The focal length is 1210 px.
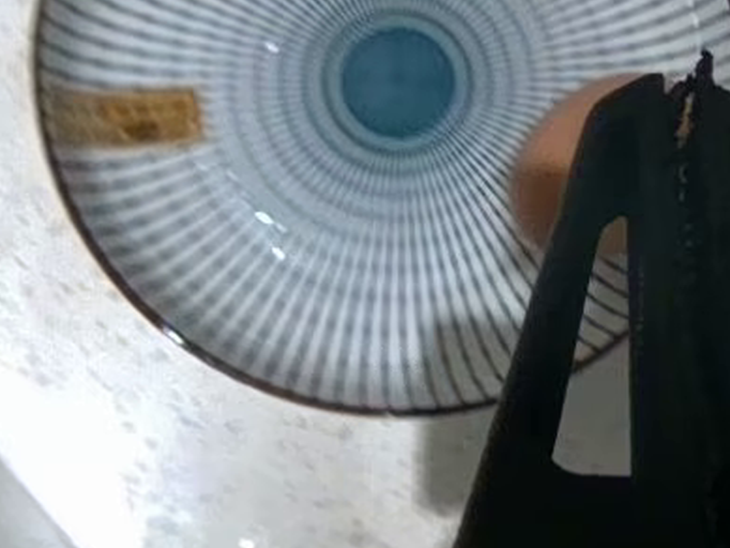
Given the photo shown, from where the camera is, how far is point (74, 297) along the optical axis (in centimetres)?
30.9

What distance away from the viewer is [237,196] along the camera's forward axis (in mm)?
312

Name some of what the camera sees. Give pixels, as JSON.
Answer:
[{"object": "egg", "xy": [554, 158]}]

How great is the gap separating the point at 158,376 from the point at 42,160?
2.38 inches

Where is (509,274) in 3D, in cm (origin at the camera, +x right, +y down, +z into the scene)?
(3.7, 0.0, 30.6)

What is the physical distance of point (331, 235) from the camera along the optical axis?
312 mm

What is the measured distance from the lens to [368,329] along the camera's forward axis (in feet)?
1.01

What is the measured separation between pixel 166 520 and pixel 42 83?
0.11 m

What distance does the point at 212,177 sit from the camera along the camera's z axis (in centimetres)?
31.1

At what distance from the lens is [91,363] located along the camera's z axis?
0.31 metres

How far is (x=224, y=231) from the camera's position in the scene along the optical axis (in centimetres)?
31.0

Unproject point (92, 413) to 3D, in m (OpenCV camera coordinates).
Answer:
(-0.064, 0.033, 0.308)

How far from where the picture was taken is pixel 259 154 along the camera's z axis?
0.31 m
